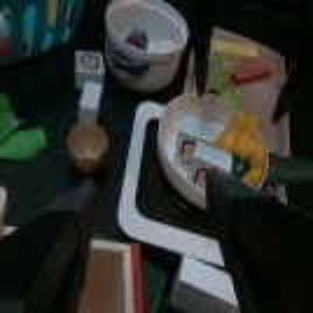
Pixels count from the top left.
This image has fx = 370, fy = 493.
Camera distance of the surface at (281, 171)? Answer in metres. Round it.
Estimated at 0.37 metres.
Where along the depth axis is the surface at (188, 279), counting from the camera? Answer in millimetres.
The depth is 298 millimetres.
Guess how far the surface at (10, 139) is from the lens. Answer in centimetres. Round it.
The camera is 37 centimetres from the surface at (10, 139).
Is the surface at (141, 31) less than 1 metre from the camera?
yes
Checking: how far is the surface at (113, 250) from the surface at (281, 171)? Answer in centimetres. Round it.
Estimated: 21 centimetres.
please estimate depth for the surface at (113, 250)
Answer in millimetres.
Roughly 232 millimetres from the viewpoint.
